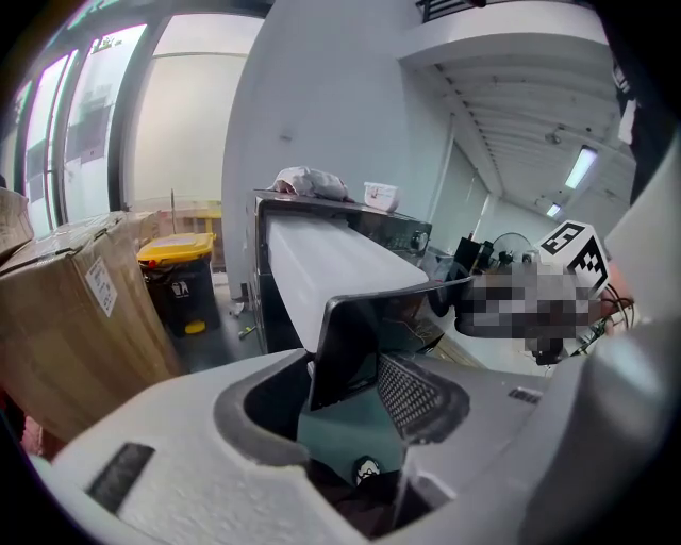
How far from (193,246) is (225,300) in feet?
2.11

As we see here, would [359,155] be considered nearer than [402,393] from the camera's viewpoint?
No

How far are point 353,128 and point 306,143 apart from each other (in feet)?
1.36

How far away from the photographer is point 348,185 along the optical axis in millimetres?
1227

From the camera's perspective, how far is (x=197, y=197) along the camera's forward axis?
945 mm

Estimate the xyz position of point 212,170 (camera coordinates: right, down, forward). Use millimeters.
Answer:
(-973, -764, 913)

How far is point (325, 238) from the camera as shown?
0.718 feet

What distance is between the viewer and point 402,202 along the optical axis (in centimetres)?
163.7

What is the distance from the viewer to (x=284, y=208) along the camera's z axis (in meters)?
0.26

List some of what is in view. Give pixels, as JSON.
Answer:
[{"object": "yellow lid", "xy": [177, 248]}]

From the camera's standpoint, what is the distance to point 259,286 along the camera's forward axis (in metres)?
0.29

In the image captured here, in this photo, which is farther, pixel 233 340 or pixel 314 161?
pixel 314 161

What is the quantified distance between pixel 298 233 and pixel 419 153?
199.4cm

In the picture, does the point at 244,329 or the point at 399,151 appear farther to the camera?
the point at 399,151

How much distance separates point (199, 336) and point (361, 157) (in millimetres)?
1748

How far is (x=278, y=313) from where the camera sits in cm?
32.9

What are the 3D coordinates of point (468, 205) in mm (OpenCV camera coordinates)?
(2930, -1469, 2911)

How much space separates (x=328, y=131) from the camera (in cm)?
93.8
